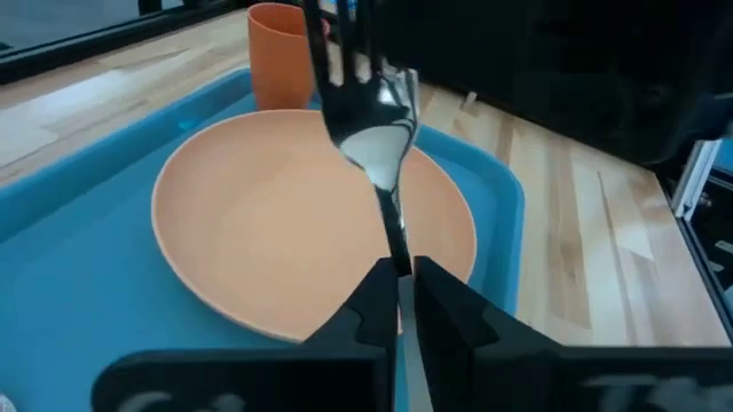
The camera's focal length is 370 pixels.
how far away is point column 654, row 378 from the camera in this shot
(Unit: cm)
Somewhere near 3.6cm.
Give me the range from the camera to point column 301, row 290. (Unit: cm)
27.3cm.
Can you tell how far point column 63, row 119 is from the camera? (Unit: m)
0.334m or so.
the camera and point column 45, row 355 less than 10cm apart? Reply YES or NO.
NO
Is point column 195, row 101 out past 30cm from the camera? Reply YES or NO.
YES
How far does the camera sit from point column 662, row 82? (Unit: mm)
I'd say 83mm.
